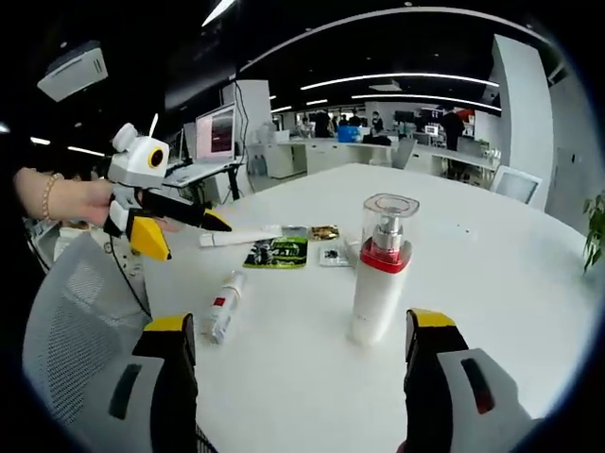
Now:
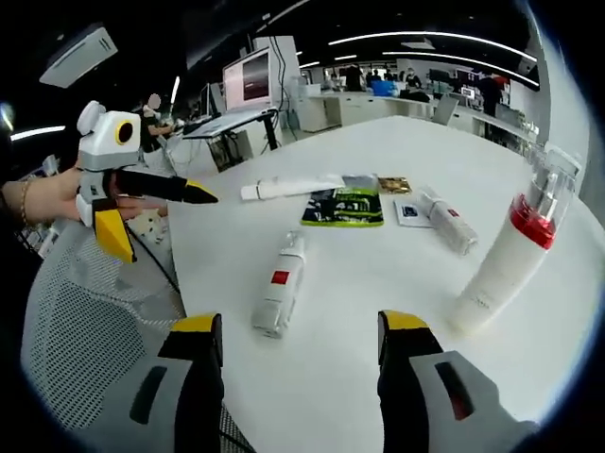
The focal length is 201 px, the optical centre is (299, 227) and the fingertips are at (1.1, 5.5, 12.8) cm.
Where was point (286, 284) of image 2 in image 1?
[222, 306]
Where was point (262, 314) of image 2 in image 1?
[205, 324]
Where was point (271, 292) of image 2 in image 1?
[212, 310]
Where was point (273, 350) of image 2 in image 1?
[214, 353]
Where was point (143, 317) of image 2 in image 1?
[120, 333]
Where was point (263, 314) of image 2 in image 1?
[205, 324]
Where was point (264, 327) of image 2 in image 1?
[206, 332]
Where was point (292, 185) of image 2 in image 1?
[241, 235]
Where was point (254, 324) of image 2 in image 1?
[201, 331]
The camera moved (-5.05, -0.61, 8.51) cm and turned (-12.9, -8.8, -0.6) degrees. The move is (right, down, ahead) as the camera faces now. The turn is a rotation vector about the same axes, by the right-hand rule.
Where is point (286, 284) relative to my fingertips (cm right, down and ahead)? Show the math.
Match in image 1: (222, 306)
Lens distortion: too large to triangulate
Depth by eye ≈ 18.0 cm
Right of the camera ≈ -1.2 cm
Down from the camera ≈ 5.3 cm
From the fingertips = (right, down, depth) - fingertips = (-1.2, 5.3, 18.0) - (1.1, 5.5, 12.8) = (-2.3, -0.2, 5.2) cm
If I closed now, would that point be between the fingertips? no
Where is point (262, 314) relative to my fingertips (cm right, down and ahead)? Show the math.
Match in image 1: (205, 324)
Lens distortion: too large to triangulate
Depth by eye ≈ 16.0 cm
Right of the camera ≈ -3.2 cm
Down from the camera ≈ 7.6 cm
From the fingertips = (right, down, depth) - fingertips = (-3.2, 7.6, 16.0) - (1.1, 5.5, 12.8) = (-4.3, 2.1, 3.2) cm
If I closed now, would that point be between the fingertips? no
